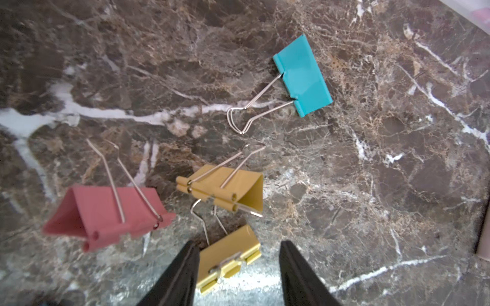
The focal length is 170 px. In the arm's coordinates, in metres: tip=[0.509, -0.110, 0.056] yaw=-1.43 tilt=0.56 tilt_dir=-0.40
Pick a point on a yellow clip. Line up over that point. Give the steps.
Yellow clip: pixel (222, 258)
Spot straight below the gripper: (223, 223)
Error right in the picture ≈ -0.005 m
Error up in the picture ≈ -0.015 m
Picture right, in the arm's axes = (cos(yaw), sin(yaw)) = (cos(-1.43), sin(-1.43)) = (0.140, -0.990)
Picture up, in the arm's axes = (-sin(yaw), cos(yaw)) = (0.990, 0.140)
Move = error right × picture right + error up × picture up = -0.005 × (0.140, -0.990) + (-0.015) × (0.990, 0.140) = (-0.016, 0.003) m
Goal = tip + move = (0.509, -0.110) + (-0.016, 0.003) = (0.493, -0.107) m
Length of the move = √((-0.016)² + 0.003²) = 0.016 m
Lined up already (within 0.02 m)? 0.016 < 0.02, so yes
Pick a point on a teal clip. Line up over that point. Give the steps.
Teal clip: pixel (295, 61)
Spot straight below the gripper: (223, 223)
Error right in the picture ≈ 0.050 m
Error up in the picture ≈ 0.115 m
Picture right, in the arm's axes = (cos(yaw), sin(yaw)) = (cos(-1.43), sin(-1.43)) = (0.140, -0.990)
Picture up, in the arm's axes = (-sin(yaw), cos(yaw)) = (0.990, 0.140)
Move = error right × picture right + error up × picture up = 0.050 × (0.140, -0.990) + 0.115 × (0.990, 0.140) = (0.121, -0.033) m
Goal = tip + move = (0.509, -0.110) + (0.121, -0.033) = (0.630, -0.143) m
Length of the move = √(0.121² + (-0.033)²) = 0.125 m
Lined up already (within 0.02 m)? 0.125 ≥ 0.02, so no
